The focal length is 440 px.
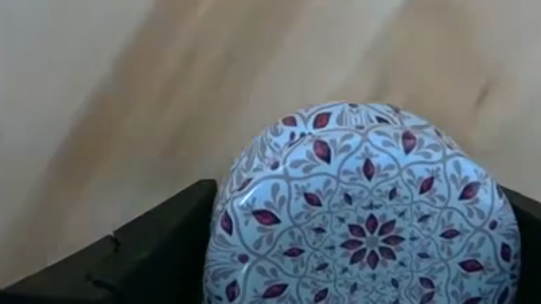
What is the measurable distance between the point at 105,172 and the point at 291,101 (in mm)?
51

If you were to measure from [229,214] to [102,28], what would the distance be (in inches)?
2.12

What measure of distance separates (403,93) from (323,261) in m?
0.054

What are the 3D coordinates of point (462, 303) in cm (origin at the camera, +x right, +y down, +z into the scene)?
(3.9, 3.1, 8.7)

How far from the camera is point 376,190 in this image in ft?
0.272

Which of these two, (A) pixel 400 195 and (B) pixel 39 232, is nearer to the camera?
(A) pixel 400 195

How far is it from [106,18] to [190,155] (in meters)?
0.038

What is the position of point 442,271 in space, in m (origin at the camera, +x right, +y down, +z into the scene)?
(0.034, 0.024, 0.085)

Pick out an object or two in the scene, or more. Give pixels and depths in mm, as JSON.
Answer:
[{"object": "patterned holder", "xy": [362, 230], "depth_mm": 84}]

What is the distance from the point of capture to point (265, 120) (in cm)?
11.4

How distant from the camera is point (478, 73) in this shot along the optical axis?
0.375 ft

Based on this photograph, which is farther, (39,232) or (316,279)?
(39,232)

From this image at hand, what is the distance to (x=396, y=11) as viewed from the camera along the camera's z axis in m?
0.106

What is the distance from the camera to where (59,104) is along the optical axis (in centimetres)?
10.8

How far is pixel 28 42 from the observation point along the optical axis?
4.02 inches

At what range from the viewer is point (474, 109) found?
11.8 cm

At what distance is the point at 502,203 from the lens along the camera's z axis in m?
0.084
